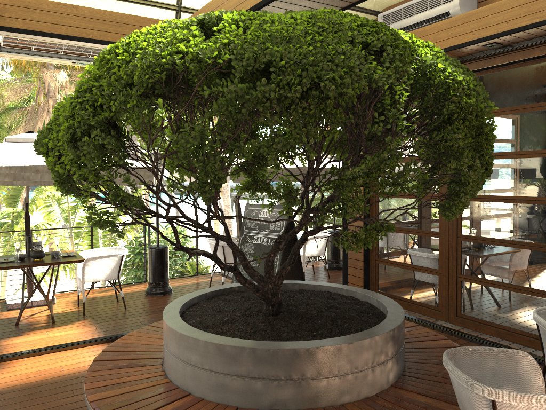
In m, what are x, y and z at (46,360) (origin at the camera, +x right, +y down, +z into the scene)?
(-2.17, 1.57, 4.52)

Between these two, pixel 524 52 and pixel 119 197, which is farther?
pixel 524 52

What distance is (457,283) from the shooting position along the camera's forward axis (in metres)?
5.37

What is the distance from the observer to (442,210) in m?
2.61

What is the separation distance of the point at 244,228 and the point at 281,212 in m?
2.12

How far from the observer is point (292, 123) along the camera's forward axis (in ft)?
6.03

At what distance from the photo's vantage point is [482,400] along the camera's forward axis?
218 cm

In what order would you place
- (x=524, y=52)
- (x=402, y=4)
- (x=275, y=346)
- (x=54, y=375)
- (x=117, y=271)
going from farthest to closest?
(x=117, y=271) > (x=402, y=4) > (x=524, y=52) > (x=54, y=375) > (x=275, y=346)

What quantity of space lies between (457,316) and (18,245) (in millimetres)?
5180

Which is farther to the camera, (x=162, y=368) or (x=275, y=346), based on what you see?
(x=162, y=368)

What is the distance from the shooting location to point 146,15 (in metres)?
4.70

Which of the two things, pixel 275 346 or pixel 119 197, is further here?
pixel 275 346

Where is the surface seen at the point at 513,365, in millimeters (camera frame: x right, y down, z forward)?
(1344, 945, 2639)

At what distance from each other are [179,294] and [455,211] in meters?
5.28

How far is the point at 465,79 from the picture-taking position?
7.22 feet

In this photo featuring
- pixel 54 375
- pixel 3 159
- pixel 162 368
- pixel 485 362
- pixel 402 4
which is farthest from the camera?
pixel 402 4

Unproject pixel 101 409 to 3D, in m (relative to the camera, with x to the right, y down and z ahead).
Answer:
(-0.90, 1.12, 2.48)

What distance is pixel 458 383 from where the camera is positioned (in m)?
2.33

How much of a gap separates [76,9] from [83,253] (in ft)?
11.1

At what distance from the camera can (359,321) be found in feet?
9.86

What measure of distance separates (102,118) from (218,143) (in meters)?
0.60

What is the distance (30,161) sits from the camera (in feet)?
16.3

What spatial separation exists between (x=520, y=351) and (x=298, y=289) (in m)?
1.71
